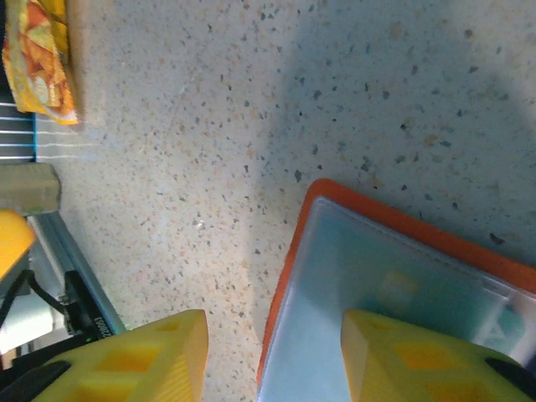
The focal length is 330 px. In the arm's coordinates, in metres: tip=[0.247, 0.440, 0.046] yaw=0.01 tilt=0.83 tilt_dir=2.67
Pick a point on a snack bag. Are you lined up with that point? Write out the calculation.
Snack bag: pixel (36, 49)
Going straight down, the gripper lands at: (312, 306)
Error right in the image: about -0.249 m
Error up in the image: about 0.137 m
Image right, in the arm's axes = (cos(yaw), sin(yaw)) = (cos(0.01), sin(0.01)) = (1.000, 0.010)
Image up, in the arm's axes = (-sin(yaw), cos(yaw)) = (-0.010, 1.000)
Move = error right * image right + error up * image up = -0.249 * (1.000, 0.010) + 0.137 * (-0.010, 1.000) = (-0.250, 0.135) m
Goal = tip + move = (0.247, 0.440) + (-0.250, 0.135) = (-0.003, 0.575) m
Length of the move = sqrt((-0.250)^2 + 0.135^2) = 0.284 m
Lined up (within 0.02 m)? 0.284 >= 0.02, so no
